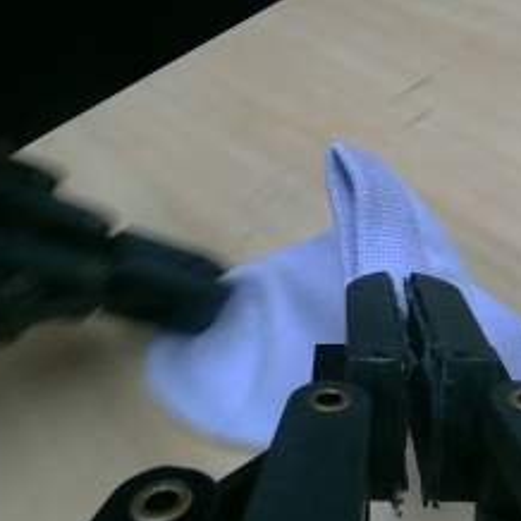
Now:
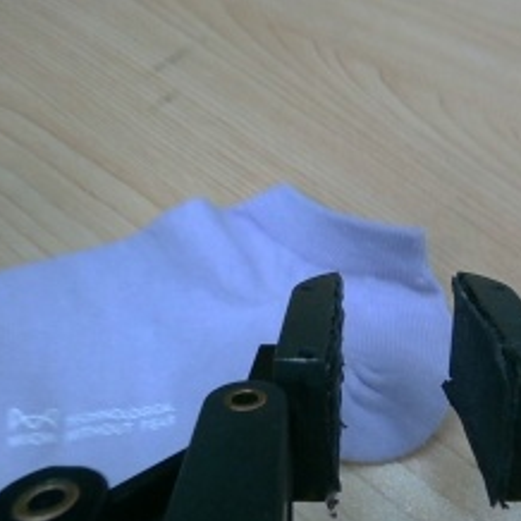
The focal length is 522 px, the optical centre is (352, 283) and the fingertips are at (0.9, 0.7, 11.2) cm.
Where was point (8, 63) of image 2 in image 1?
[276, 90]
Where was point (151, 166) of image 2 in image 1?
[411, 175]
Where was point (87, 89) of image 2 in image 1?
[345, 111]
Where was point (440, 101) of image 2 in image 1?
out of view
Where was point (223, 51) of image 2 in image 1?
[464, 80]
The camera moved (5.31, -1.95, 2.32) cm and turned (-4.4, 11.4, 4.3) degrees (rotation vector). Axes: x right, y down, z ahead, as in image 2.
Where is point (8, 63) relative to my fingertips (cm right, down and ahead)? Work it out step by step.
In image 1: (276, 90)
Lens distortion: small
Corrected for the turn = (276, 90) rotated by (4.4, -11.4, -4.3) degrees = (143, 42)
Disparity in x = 143 - 8 = 135 px
Pixels from centre = 143 - 352 = -209 px
Depth = (focal length * move right - pixels from centre * move ahead) / disparity = (522 * 5.31 - (-209) * 2.32) / 135 = (2771.82 - (-484.88)) / 135 = 3256.7 / 135 = 24.1 cm
Right of the camera ≈ -16.1 cm
Down from the camera ≈ -10.3 cm
From the fingertips = (right, down, depth) - fingertips = (-16.1, -10.3, 24.1) - (0.9, 0.7, 11.2) = (-17.0, -11.0, 12.9) cm
If I closed now, would that point be between the fingertips? no
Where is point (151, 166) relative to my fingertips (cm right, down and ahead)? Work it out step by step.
In image 1: (411, 175)
Lens distortion: small
Corrected for the turn = (411, 175) rotated by (4.4, -11.4, -4.3) degrees = (297, 132)
Disparity in x = 297 - 151 = 146 px
Pixels from centre = 297 - 352 = -55 px
Depth = (focal length * move right - pixels from centre * move ahead) / disparity = (522 * 5.31 - (-55) * 2.32) / 146 = (2771.82 - (-127.6)) / 146 = 2899.42 / 146 = 19.9 cm
Right of the camera = (x - centre x) * depth / focal length = (151 - 352) * 19.9 / 522 = -7.7 cm
Down from the camera = (y - centre y) * depth / focal length = (166 - 283) * 19.9 / 522 = -4.5 cm
From the fingertips = (right, down, depth) - fingertips = (-7.7, -4.5, 19.9) - (0.9, 0.7, 11.2) = (-8.6, -5.2, 8.7) cm
If I closed now, would that point be between the fingertips? no
